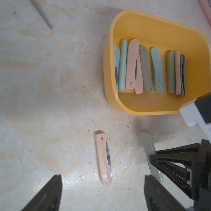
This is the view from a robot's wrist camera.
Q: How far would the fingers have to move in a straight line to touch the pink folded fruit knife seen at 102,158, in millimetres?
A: It measures 142 millimetres.
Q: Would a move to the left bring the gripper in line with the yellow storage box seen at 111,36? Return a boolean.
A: false
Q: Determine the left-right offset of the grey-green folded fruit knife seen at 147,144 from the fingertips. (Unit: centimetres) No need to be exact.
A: Best guess: 10 centimetres right.
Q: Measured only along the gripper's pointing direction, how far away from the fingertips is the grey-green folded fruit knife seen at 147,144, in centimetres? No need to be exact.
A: It's 12 centimetres.
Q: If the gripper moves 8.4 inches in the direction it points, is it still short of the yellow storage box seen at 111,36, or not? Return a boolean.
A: false
